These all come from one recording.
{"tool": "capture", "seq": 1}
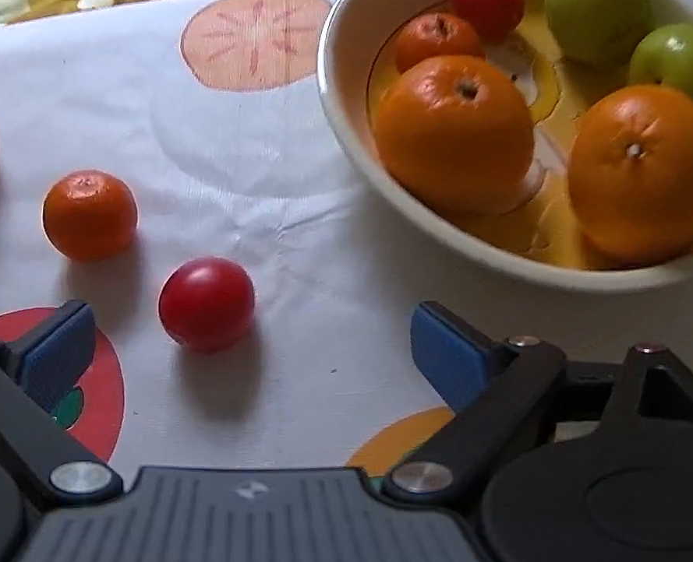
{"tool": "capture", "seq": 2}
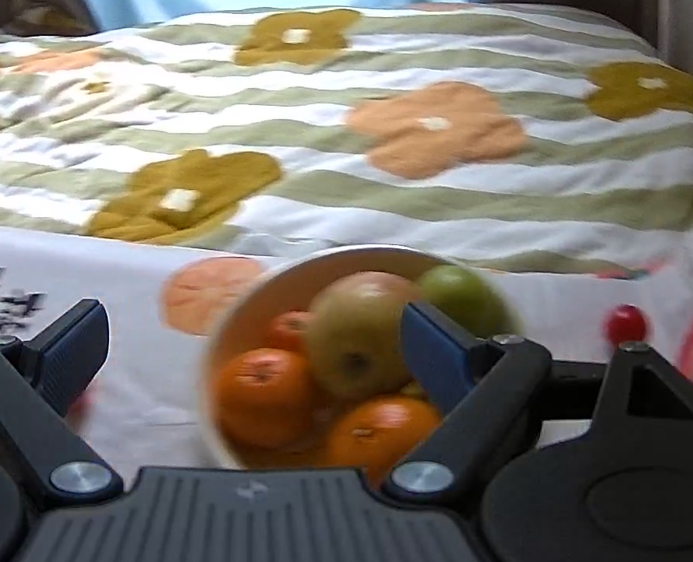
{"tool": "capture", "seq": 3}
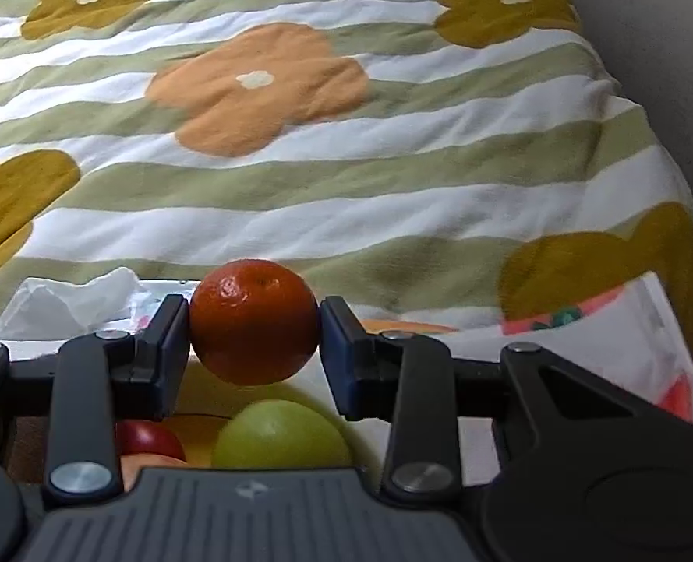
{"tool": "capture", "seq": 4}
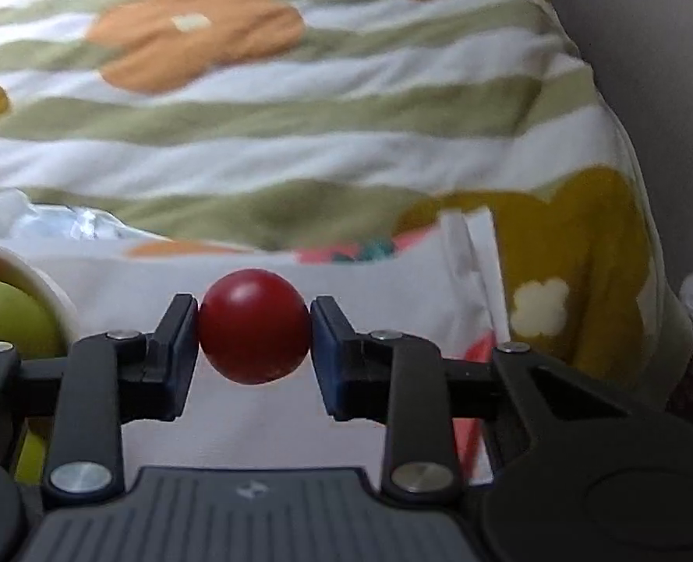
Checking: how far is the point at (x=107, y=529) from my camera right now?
I'd say 5.2cm.
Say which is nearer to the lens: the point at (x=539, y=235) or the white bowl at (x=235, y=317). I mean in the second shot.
That would be the white bowl at (x=235, y=317).
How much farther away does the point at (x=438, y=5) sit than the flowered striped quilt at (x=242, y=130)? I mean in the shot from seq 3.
15.2cm behind.
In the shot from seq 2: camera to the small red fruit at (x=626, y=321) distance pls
Depth: 35.0cm.
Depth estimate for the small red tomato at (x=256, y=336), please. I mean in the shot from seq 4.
13.5cm or so.
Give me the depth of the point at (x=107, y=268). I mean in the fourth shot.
25.1cm from the camera.
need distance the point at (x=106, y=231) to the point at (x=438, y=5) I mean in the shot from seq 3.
~59.8cm
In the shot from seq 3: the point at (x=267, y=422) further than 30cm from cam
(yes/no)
no
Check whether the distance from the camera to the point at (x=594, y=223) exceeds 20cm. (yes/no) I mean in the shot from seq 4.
yes
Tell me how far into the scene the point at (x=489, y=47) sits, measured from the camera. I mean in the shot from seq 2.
Its depth is about 105.4cm.
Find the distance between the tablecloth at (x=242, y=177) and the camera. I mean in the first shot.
23.3cm or so.
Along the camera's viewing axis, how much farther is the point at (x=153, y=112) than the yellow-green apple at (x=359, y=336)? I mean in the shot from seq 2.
74.4cm.
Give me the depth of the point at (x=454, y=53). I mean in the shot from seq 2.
105.0cm from the camera.
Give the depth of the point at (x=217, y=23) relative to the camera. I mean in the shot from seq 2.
126.6cm from the camera.
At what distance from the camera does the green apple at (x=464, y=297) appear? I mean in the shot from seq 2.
Roughly 34.0cm from the viewpoint.
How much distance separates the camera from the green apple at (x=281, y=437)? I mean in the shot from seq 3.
Its depth is about 20.6cm.
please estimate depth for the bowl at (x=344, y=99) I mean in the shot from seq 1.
21.5cm or so.
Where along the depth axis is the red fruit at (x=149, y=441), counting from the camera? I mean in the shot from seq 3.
The red fruit at (x=149, y=441) sits about 23.0cm away.
